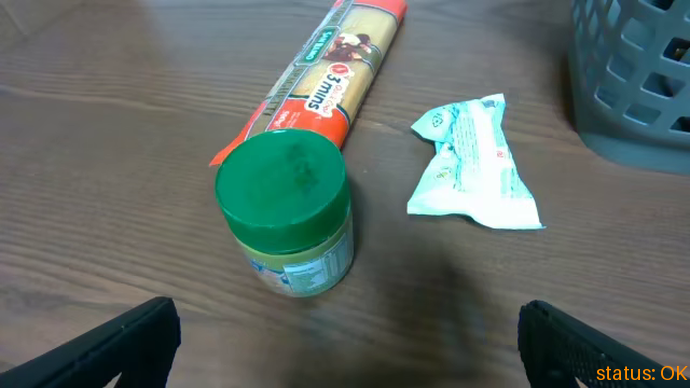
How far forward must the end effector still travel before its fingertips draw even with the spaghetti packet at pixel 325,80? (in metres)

0.247 metres

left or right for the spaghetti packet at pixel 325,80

left

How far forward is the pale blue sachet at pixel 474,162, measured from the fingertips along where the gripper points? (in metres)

0.142 metres

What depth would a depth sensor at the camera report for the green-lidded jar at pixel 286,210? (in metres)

0.160 metres

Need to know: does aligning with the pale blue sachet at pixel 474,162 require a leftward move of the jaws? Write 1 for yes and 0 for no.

0

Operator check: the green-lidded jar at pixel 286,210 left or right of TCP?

left

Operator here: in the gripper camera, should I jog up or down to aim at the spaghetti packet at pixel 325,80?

up

